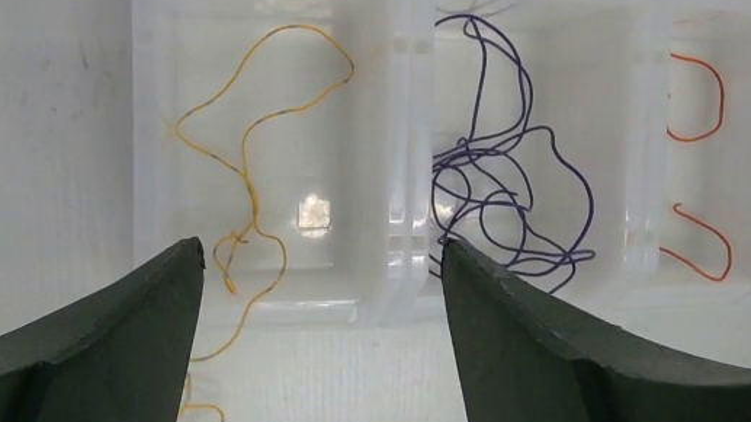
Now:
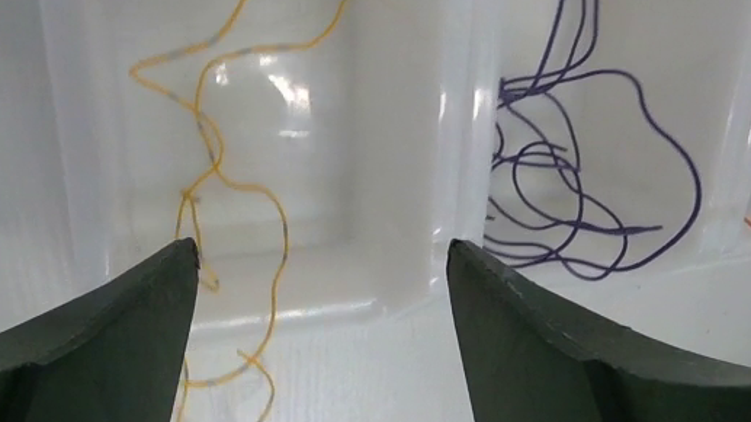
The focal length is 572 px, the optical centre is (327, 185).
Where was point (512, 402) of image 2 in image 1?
on the gripper
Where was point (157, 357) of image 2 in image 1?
on the gripper
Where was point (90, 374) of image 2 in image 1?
on the gripper
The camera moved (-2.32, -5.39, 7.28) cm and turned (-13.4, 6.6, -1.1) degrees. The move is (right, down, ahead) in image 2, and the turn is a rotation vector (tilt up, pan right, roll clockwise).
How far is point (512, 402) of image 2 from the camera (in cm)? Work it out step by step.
Match in image 1: it moves with the camera, so can't triangulate
Estimated depth: about 9.8 cm
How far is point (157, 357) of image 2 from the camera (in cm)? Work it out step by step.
Match in image 1: it moves with the camera, so can't triangulate
Estimated depth: about 11.2 cm
